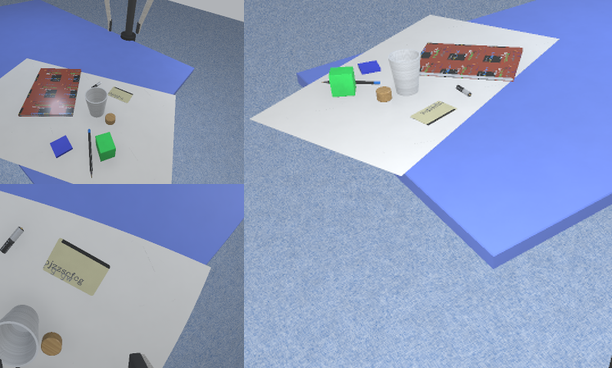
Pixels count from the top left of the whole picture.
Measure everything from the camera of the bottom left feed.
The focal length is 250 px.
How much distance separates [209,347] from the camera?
4.604 feet

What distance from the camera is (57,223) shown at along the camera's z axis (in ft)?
1.109

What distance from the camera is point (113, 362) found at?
41.4 cm

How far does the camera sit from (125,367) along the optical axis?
1.383ft

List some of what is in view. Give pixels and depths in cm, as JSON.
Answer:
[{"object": "card", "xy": [76, 267], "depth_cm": 35.9}, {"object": "cup", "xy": [16, 337], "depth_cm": 34.7}, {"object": "battery", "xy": [12, 240], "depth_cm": 32.1}, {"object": "cylinder", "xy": [52, 343], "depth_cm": 36.0}]

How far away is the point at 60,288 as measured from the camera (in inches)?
14.29

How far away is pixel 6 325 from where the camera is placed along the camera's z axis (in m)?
0.339
